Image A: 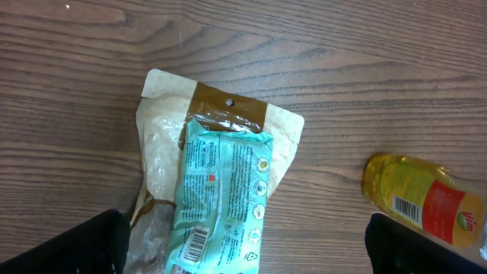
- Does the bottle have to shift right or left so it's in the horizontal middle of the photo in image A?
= left
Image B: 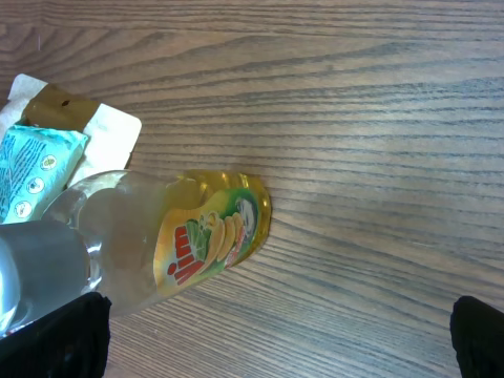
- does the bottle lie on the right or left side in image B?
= left
